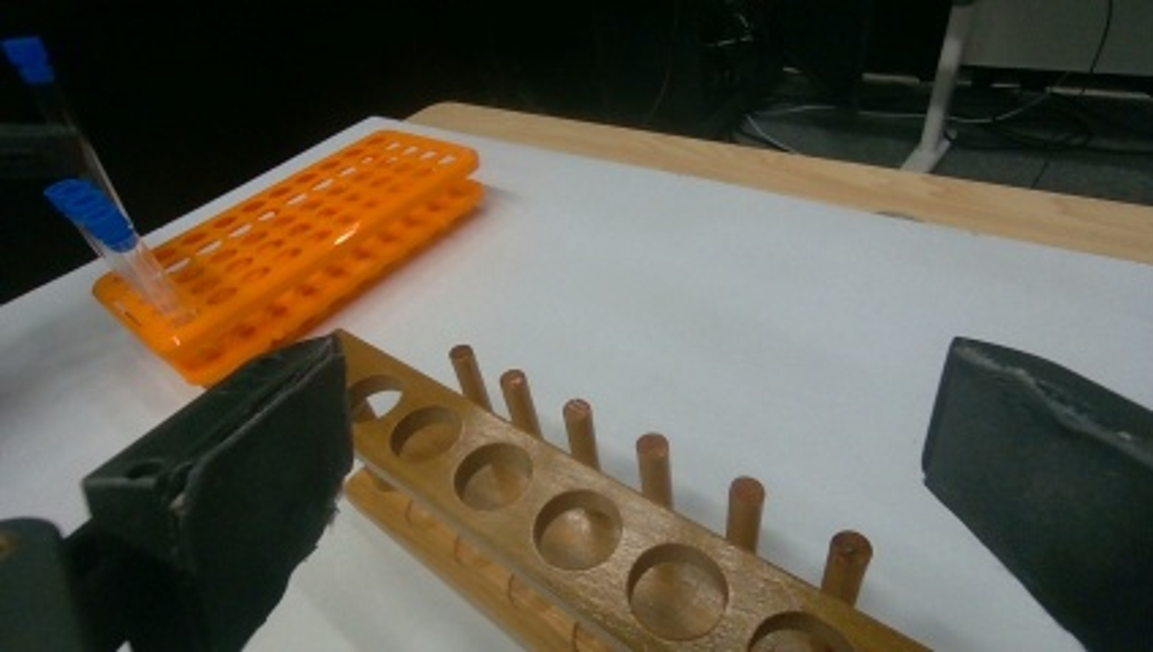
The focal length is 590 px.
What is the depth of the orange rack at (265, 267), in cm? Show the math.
Physical span ≈ 23.6 cm
Edge pixels: (140, 339), (475, 157)
Apparent span = √((475 - 140)² + (339 - 157)²) = 381 px
Distance from the camera = focal length · physical span / apparent span = 590 · 23.6 / 381 = 36.5 cm
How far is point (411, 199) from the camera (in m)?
0.40
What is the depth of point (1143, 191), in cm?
133.4
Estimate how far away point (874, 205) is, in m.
0.42
